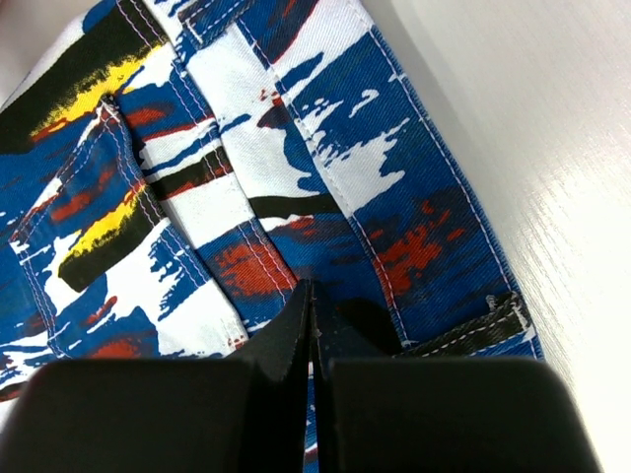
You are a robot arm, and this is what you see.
Pixel (x=221, y=142) lies at roughly one hundred fifty-six millimetres from the camera.
From where the picture was taken, pixel (x=522, y=311) is about one hundred twenty-five millimetres away.
Seen from the camera, pixel (x=594, y=313) lies at a depth of one hundred twenty-two millimetres.
